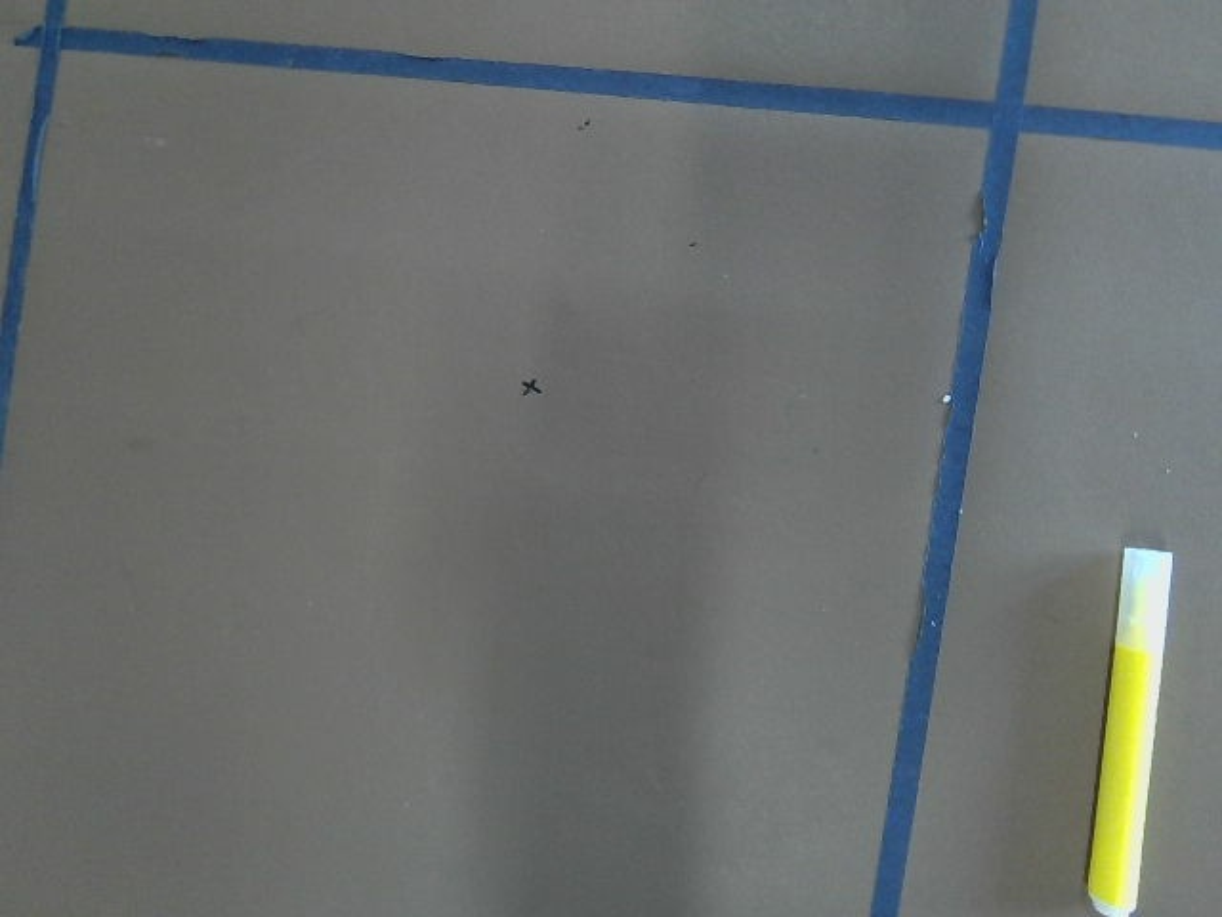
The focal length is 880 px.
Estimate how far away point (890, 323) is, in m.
0.34
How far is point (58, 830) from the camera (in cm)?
38.6
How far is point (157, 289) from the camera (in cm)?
37.9
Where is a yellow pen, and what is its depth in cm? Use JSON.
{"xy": [1114, 879], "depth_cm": 32.2}
